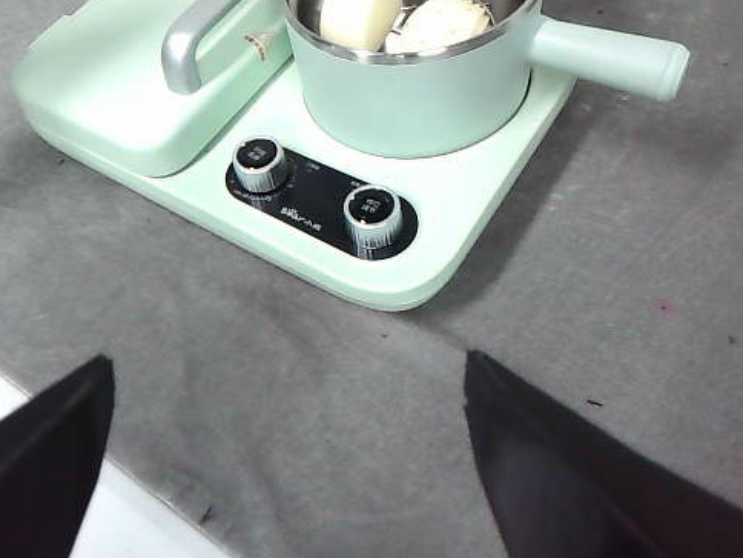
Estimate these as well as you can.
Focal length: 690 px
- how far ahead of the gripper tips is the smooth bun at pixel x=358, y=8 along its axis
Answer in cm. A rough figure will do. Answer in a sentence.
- Along the gripper's pointing direction, the smooth bun at pixel x=358, y=8 lies ahead of the fingertips by 35 cm.
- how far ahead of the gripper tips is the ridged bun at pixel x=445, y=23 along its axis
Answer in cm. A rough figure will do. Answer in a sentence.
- Along the gripper's pointing direction, the ridged bun at pixel x=445, y=23 lies ahead of the fingertips by 32 cm.
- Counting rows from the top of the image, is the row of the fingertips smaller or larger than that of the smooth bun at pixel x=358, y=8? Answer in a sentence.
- The row number is larger for the fingertips.
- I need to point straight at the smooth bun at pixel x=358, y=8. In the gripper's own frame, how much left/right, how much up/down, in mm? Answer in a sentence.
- The alignment correction needed for the smooth bun at pixel x=358, y=8 in the gripper's frame is 46 mm to the right and 32 mm up.
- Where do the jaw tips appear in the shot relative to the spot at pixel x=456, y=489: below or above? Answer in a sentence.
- In the shot, the jaw tips are above the spot at pixel x=456, y=489.
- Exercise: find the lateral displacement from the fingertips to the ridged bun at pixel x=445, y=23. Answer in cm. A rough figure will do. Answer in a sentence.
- Compared with the fingertips, the ridged bun at pixel x=445, y=23 sits off to the side by 10 cm to the right.
